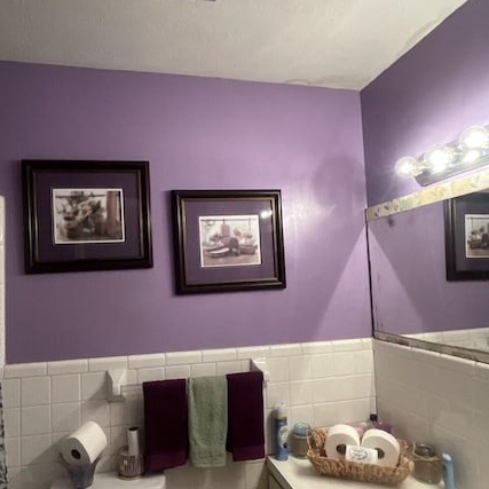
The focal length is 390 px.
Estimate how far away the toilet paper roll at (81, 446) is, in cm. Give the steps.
Edges: (61, 443), (107, 443)
Physical size ≈ 16.4 cm
Size in the image = 107 - 61 = 46 px
Depth = focal length · physical size / size in the image = 390 · 16.4 / 46 = 139.0 cm
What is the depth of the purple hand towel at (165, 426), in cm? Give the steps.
Edges: (165, 380), (166, 470)
Physical size ≈ 35.1 cm
Size in the image = √((166 - 165)² + (470 - 380)²) = 90 px
Depth = focal length · physical size / size in the image = 390 · 35.1 / 90 = 152.1 cm
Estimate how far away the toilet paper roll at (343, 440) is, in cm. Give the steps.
Edges: (324, 441), (360, 441)
Physical size ≈ 13.5 cm
Size in the image = 360 - 324 = 36 px
Depth = focal length · physical size / size in the image = 390 · 13.5 / 36 = 146.2 cm
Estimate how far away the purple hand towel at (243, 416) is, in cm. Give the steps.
Edges: (245, 372), (245, 461)
Physical size ≈ 36.2 cm
Size in the image = 461 - 372 = 89 px
Depth = focal length · physical size / size in the image = 390 · 36.2 / 89 = 158.6 cm
